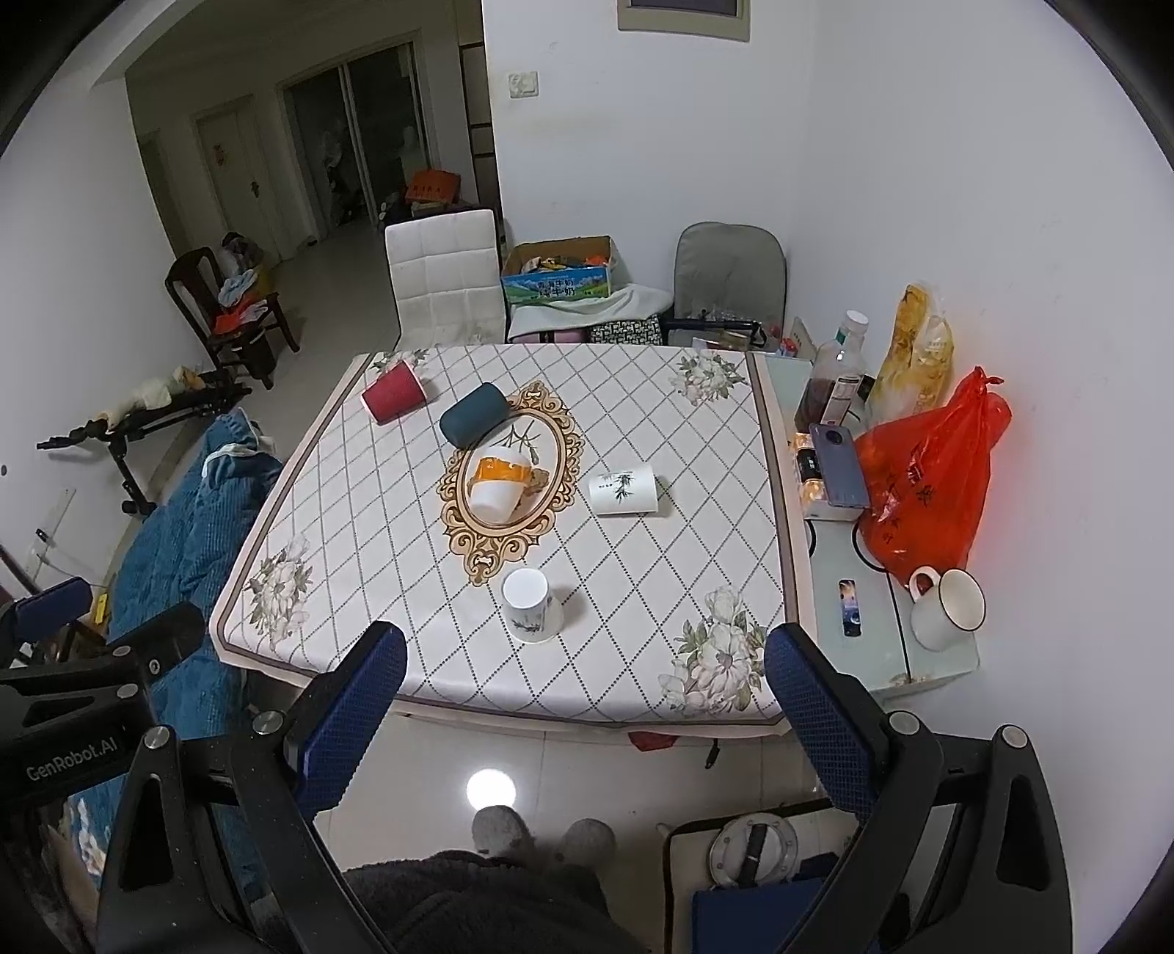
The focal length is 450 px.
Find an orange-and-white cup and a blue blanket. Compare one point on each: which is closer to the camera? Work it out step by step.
Orange-and-white cup: at (503, 472), depth: about 66.1 cm
Blue blanket: at (218, 505), depth: about 100.0 cm
Compare the depths: 66.1 < 100.0
Closer: orange-and-white cup
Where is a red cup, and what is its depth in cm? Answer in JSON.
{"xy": [397, 392], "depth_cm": 79.7}
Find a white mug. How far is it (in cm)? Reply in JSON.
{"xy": [952, 607], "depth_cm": 46.2}
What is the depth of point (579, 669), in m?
0.541
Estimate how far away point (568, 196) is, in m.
1.185
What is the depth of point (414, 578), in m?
0.623
